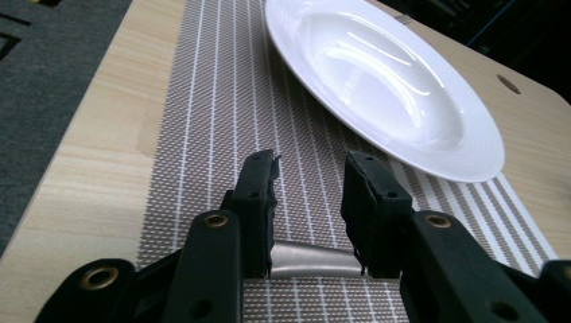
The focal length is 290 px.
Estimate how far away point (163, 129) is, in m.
0.145
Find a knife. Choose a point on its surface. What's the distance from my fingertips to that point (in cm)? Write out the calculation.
Where the fingertips would meet: at (310, 181), depth ≈ 11.4 cm
Knife: at (313, 260), depth ≈ 12.9 cm
Forward = object depth − fingertip depth = 12.9 − 11.4 = 1.5 cm
Right of the fingertips ≈ 0.3 cm
Down from the fingertips ≈ 3.6 cm
Straight-line distance = √(forward² + right² + down²) = √(1.5² + 0.3² + 3.6²) = 3.9 cm
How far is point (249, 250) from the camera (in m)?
0.076
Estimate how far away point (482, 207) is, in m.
0.228
